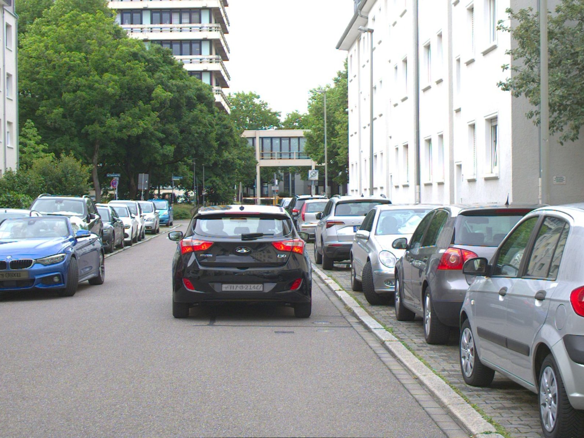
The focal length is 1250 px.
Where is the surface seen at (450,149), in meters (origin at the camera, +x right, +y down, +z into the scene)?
(4.92, -2.13, 38.91)

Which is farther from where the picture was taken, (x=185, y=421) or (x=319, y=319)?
(x=319, y=319)

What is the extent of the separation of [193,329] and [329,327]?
1.68 metres

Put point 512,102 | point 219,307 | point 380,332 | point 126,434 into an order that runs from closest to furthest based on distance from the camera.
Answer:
point 126,434, point 380,332, point 219,307, point 512,102

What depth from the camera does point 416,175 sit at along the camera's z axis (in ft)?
151

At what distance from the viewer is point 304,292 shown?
15.2 meters

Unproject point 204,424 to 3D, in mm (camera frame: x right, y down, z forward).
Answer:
(-597, 1390, 8520)

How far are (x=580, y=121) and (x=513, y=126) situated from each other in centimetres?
171

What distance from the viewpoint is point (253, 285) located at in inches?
594

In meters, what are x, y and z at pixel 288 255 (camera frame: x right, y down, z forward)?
(-0.04, 0.44, 15.14)

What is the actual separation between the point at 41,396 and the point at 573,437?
14.1ft

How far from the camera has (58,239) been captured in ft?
68.2

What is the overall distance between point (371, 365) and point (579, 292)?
14.2 feet

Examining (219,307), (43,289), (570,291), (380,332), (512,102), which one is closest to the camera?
(570,291)

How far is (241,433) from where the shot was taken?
26.8ft

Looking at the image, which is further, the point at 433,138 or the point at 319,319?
the point at 433,138

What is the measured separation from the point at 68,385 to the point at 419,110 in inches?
1375

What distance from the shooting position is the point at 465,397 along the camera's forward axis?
9.59 meters

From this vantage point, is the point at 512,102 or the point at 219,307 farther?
the point at 512,102

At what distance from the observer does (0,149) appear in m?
66.0

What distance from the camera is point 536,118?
28.1 m

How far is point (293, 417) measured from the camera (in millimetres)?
8865

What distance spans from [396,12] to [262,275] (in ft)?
124
